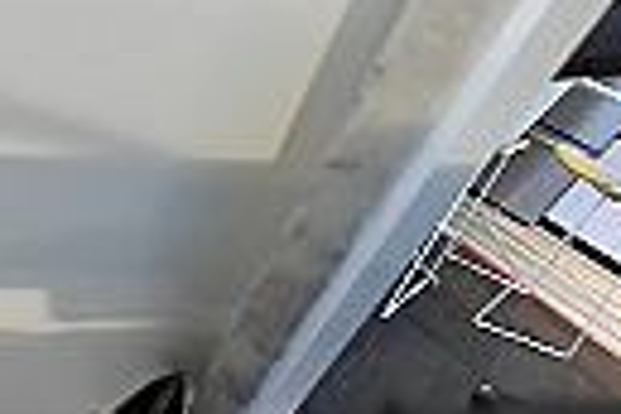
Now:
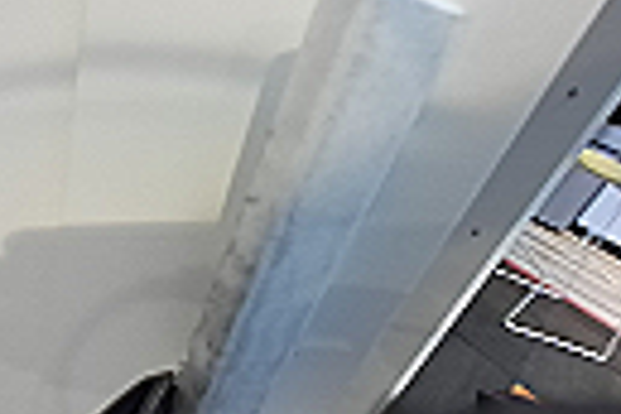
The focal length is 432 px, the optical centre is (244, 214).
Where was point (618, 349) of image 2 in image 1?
[581, 348]
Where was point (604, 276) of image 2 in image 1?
[574, 276]
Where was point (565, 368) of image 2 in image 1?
[531, 368]
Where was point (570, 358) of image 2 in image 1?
[537, 358]
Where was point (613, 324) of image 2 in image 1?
[580, 324]
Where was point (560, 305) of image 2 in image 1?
[527, 300]
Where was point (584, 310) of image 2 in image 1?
[555, 309]
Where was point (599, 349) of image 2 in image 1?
[565, 348]
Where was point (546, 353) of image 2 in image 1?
[513, 353]
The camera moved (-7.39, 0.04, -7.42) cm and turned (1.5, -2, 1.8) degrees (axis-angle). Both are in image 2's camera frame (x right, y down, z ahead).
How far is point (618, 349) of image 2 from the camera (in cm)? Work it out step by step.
In image 1: (581, 348)
Lens distortion: small
Corrected for the turn = (581, 348) rotated by (-1.5, 2, -1.8) degrees = (613, 353)
Shift in x = 613 − 618 = -5 px, too small to triangulate
Estimated depth ≈ 211.7 cm
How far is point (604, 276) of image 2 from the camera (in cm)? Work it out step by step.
In image 1: (574, 276)
Lens distortion: small
Corrected for the turn = (574, 276) rotated by (-1.5, 2, -1.8) degrees = (602, 279)
Shift in y = 279 − 276 = 3 px, too small to triangulate
Estimated depth ≈ 246.1 cm
